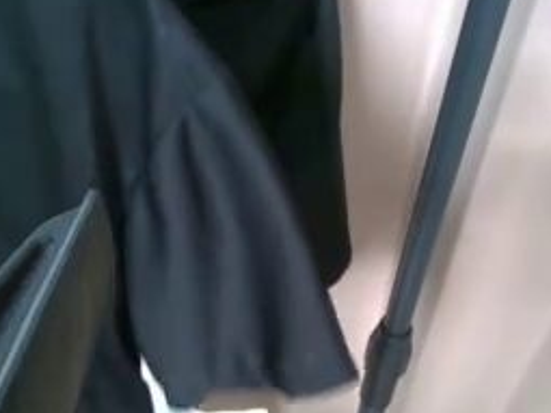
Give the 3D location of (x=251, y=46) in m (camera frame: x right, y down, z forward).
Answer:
(-0.019, -0.138, 0.622)

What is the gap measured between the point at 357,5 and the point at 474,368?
453mm

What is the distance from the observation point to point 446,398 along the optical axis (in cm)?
89.5

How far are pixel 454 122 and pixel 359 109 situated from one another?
1.177 feet

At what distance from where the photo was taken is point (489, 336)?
784 millimetres

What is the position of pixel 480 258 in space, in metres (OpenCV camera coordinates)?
(0.215, 0.054, 0.719)

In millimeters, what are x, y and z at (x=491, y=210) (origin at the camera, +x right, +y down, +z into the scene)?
(212, 4, 675)

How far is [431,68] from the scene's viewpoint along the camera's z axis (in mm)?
650

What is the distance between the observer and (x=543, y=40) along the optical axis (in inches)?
21.65

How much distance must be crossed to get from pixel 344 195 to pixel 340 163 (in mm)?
38

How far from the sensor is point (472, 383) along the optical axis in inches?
33.54

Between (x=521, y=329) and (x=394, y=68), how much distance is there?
0.32 m

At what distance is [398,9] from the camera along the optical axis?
2.087 feet

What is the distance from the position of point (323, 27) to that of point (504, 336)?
40.9cm

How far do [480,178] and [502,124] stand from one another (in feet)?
0.22

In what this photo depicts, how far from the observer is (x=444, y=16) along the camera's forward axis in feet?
2.00

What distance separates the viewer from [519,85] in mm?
584

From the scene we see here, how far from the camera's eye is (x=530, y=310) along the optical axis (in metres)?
0.73
